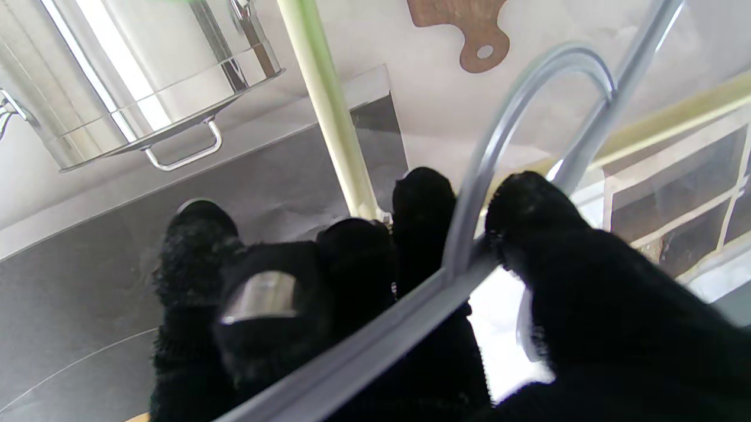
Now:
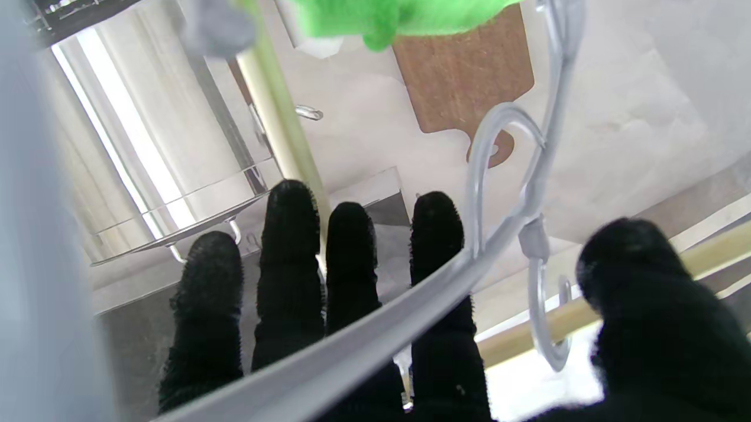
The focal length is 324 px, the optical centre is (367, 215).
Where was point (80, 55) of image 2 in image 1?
out of view
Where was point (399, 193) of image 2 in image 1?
[389, 96]
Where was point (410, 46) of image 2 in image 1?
out of view
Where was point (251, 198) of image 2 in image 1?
[230, 95]
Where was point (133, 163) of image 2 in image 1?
[95, 52]
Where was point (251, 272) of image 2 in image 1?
[235, 179]
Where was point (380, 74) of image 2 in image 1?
out of view
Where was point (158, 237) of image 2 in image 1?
[131, 139]
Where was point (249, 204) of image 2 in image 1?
[229, 102]
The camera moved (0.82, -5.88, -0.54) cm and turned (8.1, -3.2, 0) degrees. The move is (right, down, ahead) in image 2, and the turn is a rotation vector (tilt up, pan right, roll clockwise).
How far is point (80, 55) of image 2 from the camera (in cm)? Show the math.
In image 1: out of view, so can't triangulate
Depth ≈ 33.9 cm
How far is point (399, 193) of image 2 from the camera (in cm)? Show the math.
In image 1: (389, 96)
Lens distortion: small
Corrected for the turn = (389, 96) rotated by (-8.1, 3.2, 0) degrees = (406, 145)
Parallax in y = 145 - 193 = -48 px
Pixels from centre = 145 - 215 = -70 px
Depth = (focal length * move down - pixels from centre * move ahead) / parallax = (324 * (-5.88) - (-70) * (-0.54)) / (-48) = (-1905.12 - 37.8) / (-48) = -1942.92 / (-48) = 40.5 cm
